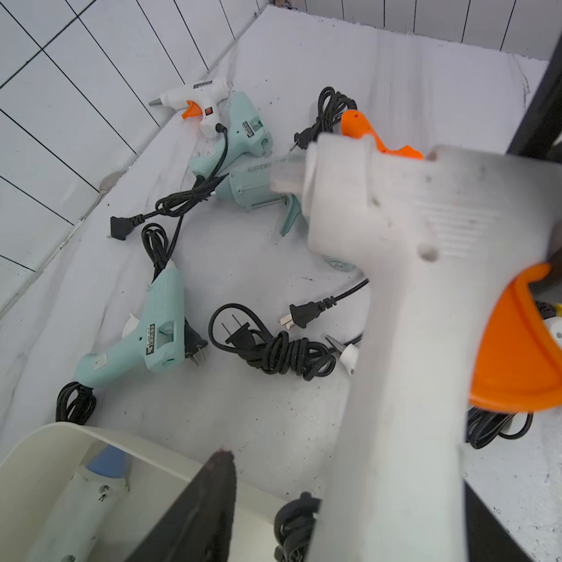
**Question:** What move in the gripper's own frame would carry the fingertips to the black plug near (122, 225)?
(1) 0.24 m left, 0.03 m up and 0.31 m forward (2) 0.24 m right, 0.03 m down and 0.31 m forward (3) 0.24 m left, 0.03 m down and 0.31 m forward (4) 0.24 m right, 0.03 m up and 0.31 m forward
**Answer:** 3

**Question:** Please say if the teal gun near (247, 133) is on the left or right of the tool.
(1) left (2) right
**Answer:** 1

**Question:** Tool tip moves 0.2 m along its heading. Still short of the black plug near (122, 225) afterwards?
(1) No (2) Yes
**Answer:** 2

